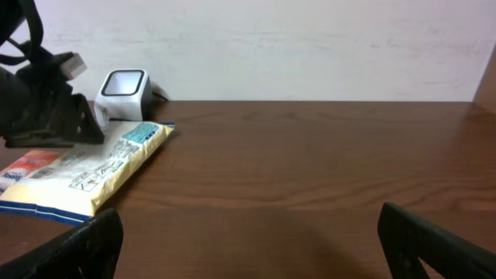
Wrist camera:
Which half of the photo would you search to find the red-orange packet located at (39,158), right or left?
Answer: left
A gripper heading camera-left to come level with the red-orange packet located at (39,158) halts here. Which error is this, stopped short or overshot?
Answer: stopped short
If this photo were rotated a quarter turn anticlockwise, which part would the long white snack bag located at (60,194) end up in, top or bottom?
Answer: bottom
